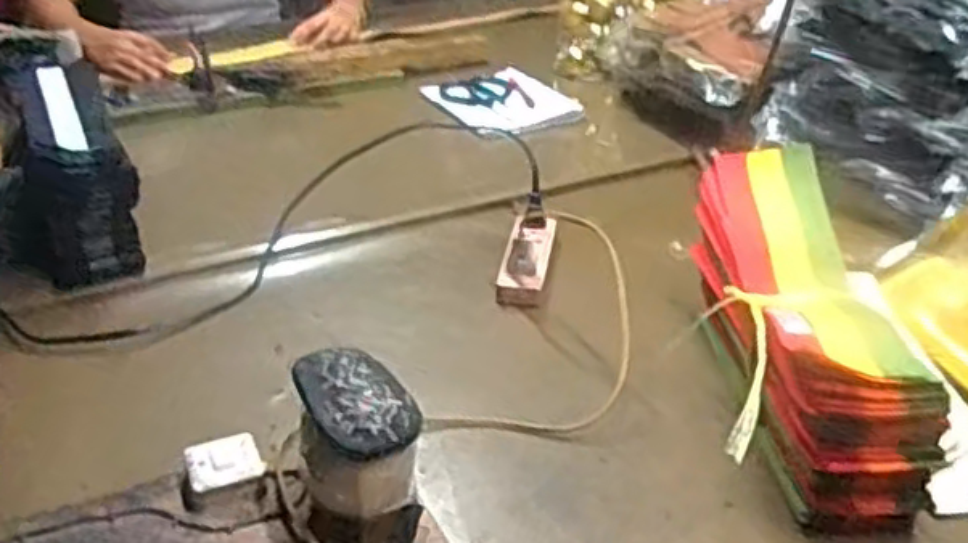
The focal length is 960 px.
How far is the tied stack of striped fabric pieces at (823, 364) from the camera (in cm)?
73.0
